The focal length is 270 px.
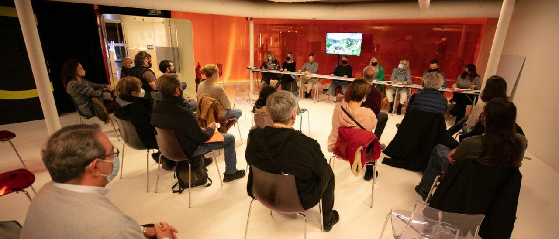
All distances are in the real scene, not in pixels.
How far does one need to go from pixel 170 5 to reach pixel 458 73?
7.97 metres

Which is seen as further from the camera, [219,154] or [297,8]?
[297,8]

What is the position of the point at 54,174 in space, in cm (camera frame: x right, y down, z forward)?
(-92, 23, 109)

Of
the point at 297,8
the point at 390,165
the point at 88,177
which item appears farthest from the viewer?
the point at 297,8

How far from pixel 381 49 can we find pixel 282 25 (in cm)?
350

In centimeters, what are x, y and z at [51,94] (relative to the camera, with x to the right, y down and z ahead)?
(-305, -34, 355)

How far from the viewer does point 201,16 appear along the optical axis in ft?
28.7

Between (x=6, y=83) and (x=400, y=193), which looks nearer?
(x=400, y=193)

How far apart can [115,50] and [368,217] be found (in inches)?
247

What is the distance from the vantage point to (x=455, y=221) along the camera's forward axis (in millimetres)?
1724

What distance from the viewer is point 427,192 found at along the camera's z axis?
9.82ft

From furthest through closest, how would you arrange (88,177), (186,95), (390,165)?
(186,95) > (390,165) > (88,177)

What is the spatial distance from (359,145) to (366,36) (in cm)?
767

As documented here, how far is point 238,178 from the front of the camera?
130 inches

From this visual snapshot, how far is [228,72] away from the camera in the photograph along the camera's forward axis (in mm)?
9906

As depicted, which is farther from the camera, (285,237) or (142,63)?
(142,63)

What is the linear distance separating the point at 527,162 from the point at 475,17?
11.1 ft

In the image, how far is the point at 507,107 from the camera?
6.23 feet

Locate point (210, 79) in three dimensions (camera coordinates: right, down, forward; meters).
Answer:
(-1.00, -0.59, 3.86)

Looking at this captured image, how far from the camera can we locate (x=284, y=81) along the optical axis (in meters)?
7.91

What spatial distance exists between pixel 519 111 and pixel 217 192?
5.35 meters

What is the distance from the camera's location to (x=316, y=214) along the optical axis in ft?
8.86

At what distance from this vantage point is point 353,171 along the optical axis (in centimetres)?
242
